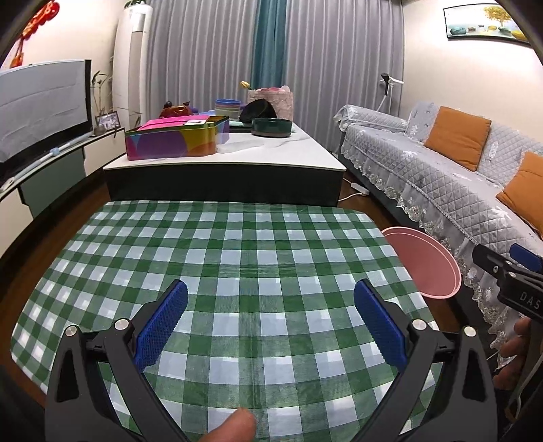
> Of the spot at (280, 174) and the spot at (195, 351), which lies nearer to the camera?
Looks like the spot at (195, 351).
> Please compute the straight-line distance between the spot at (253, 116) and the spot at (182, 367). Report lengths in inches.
I'd say 32.0 inches.
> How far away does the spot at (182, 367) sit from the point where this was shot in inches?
Roughly 6.6 inches from the viewpoint.
